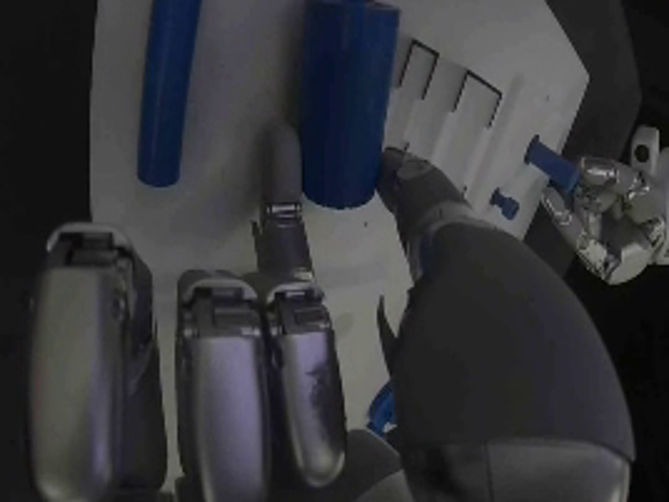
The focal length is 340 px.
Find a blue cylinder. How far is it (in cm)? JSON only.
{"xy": [348, 58], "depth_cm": 10.0}
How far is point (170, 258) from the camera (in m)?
0.122
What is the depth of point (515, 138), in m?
0.222
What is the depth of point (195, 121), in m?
0.105
